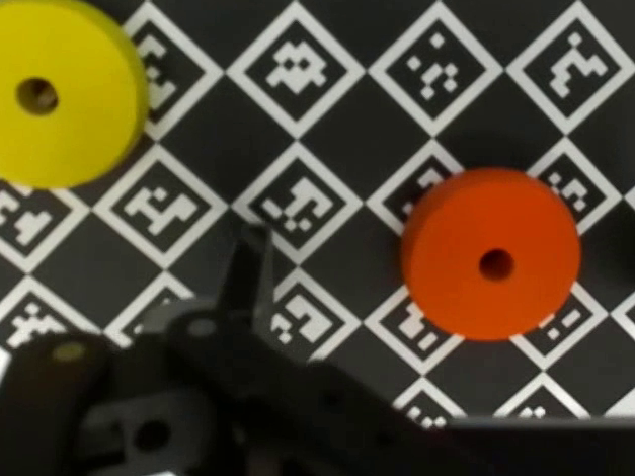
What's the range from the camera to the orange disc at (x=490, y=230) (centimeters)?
around 15 centimeters
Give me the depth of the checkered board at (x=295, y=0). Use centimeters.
around 14 centimeters
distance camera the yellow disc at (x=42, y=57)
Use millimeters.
around 132 millimeters
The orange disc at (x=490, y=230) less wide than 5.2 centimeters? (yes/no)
yes
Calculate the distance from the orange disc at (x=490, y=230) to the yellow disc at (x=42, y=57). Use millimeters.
around 91 millimeters
